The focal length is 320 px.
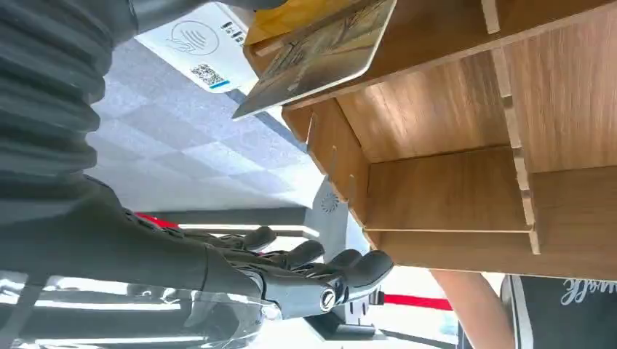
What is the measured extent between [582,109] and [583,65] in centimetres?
2.5

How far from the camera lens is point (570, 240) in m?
0.168

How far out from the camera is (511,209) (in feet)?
0.552

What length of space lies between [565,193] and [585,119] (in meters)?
0.044

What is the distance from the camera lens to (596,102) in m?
0.152

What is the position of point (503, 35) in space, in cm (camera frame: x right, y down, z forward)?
(6.5, -4.8, 10.5)

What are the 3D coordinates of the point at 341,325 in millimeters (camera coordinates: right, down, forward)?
(118, 539, 1136)

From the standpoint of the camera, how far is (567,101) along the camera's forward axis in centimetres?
15.6

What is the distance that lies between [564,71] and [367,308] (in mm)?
1321

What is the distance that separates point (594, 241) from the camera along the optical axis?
16.2cm

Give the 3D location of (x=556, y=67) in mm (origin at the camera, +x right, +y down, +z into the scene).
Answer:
(117, -51, 146)

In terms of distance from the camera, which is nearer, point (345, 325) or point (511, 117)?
point (511, 117)

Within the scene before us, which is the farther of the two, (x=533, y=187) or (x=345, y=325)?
(x=345, y=325)

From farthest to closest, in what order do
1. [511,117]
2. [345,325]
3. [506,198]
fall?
[345,325] → [506,198] → [511,117]

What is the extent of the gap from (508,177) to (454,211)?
0.114 ft

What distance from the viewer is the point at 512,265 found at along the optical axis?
179 millimetres

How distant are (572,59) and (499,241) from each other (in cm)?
10.4

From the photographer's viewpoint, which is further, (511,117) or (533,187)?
(533,187)

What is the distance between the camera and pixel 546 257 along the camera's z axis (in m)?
0.171

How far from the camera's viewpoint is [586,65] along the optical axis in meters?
0.142

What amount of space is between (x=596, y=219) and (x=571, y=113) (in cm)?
5.9

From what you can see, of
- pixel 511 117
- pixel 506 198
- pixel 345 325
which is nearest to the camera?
pixel 511 117

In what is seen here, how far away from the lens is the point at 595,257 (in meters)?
0.159
